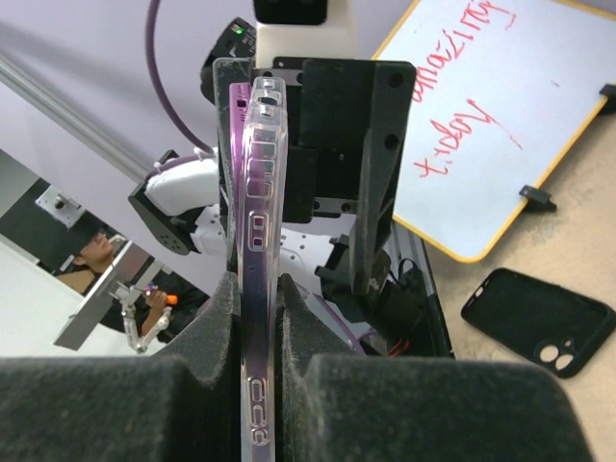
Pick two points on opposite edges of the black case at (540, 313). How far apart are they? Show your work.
Actual span: about 7.7 cm
Endpoints: (518, 353), (557, 285)
Apparent span = sqrt((557 - 518)^2 + (353 - 285)^2) = 78 px
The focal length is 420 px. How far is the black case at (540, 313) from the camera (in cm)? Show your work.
Depth = focal length * actual span / apparent span = 420 * 7.7 / 78 = 41.5 cm
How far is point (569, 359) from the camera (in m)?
0.36
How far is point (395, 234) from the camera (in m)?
0.75
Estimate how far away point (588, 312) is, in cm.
36.2
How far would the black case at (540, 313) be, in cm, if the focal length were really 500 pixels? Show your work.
Depth = focal length * actual span / apparent span = 500 * 7.7 / 78 = 49.4 cm
